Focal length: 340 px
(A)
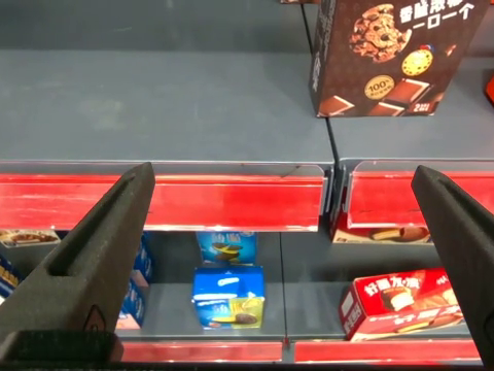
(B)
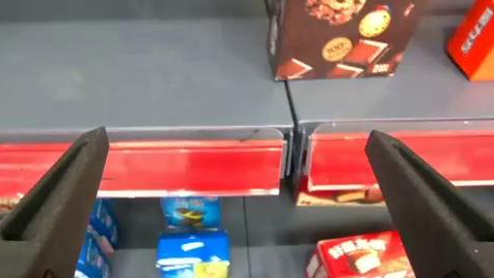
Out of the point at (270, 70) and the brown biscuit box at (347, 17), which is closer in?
the brown biscuit box at (347, 17)
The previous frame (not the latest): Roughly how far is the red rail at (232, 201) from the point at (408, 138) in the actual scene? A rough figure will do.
0.13 m
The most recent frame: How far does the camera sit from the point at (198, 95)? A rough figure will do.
0.24 m
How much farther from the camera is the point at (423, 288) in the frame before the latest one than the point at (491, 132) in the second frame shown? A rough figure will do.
0.23 m
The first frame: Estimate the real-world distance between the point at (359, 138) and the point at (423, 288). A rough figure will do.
0.33 m
